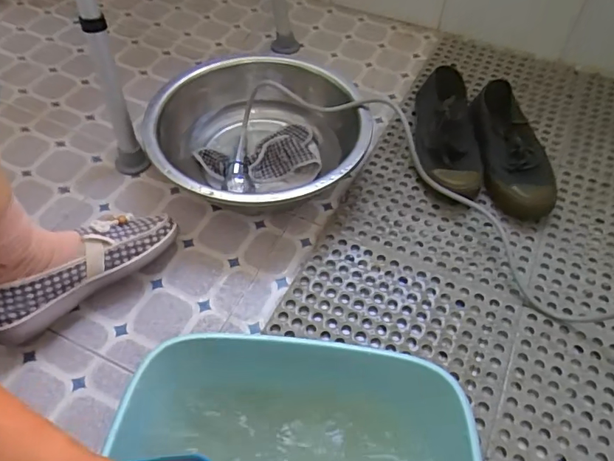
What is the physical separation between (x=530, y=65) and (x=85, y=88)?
87.2 cm

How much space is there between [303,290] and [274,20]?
698mm

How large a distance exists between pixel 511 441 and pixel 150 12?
109.3cm

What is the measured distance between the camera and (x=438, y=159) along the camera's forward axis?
0.816m

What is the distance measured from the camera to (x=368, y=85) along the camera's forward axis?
0.966 metres

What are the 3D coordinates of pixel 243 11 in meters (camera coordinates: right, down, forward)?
(-0.146, -0.506, 1.145)

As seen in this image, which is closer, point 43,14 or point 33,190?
point 33,190

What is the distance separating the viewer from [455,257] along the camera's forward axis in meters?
0.701

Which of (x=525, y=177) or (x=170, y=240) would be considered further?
(x=525, y=177)

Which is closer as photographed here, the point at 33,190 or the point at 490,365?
the point at 490,365

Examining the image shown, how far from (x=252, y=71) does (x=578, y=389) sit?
2.217ft

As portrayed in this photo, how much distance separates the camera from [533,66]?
1.003 m

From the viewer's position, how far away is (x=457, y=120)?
76.0 centimetres

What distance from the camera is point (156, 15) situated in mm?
1120

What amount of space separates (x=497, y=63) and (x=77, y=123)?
0.818 m

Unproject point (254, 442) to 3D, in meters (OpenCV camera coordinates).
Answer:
(-0.050, 0.202, 0.473)

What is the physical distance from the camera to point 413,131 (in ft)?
2.867

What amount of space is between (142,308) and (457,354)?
1.327 feet

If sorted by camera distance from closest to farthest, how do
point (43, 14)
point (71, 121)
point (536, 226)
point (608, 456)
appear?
point (608, 456), point (536, 226), point (71, 121), point (43, 14)

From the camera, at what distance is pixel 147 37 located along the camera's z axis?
3.478 feet

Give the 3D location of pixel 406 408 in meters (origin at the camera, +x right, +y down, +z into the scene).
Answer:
(0.096, 0.172, 0.480)

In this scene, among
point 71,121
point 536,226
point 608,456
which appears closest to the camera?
point 608,456

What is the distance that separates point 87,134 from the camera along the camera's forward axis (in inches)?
33.42
